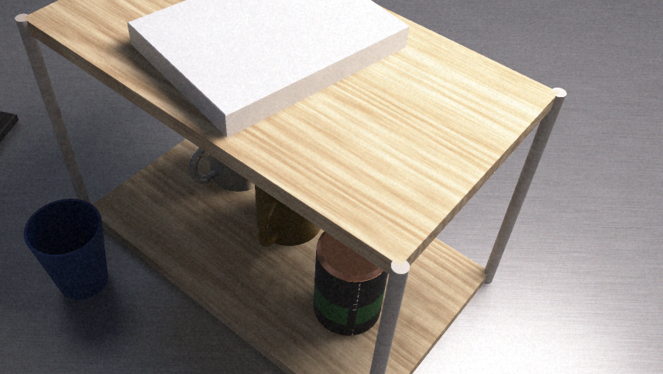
Tell which is farther away: the cup at <66, 236> or the box at <263, 48>.
Answer: The cup.
depth of the can at <346, 289>
Answer: 65 cm.
When you look at this photo, can you tell me which of the two, the point at <348, 266> or the point at <83, 139>, is positioned farther away from the camera that took it?
Answer: The point at <83, 139>.
Which of these two is further from the camera: the point at <213, 265>, the point at <11, 4>?
Answer: The point at <11, 4>.
